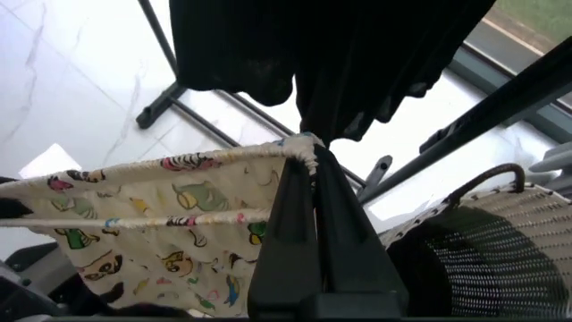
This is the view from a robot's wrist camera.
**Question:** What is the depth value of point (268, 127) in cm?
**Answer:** 96.7 centimetres

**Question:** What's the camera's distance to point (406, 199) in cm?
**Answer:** 91.4 centimetres

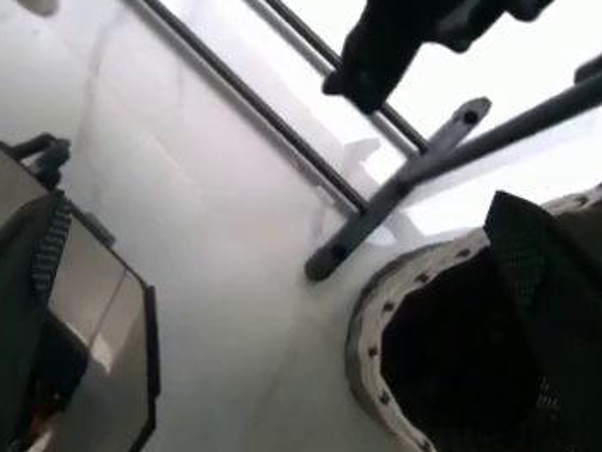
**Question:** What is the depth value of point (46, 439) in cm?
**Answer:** 56.4 centimetres

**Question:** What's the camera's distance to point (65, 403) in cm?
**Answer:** 56.7 centimetres

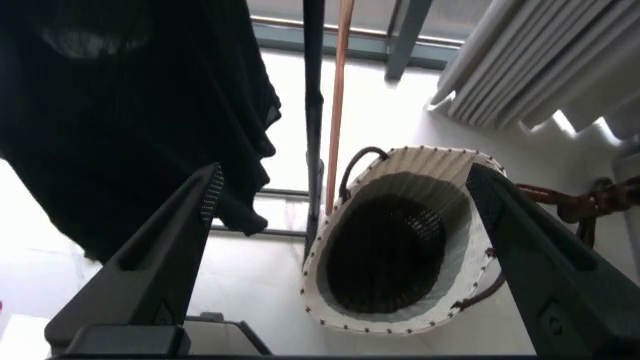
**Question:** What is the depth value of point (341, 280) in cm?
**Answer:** 102.3 centimetres

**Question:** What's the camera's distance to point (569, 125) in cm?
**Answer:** 121.8 centimetres

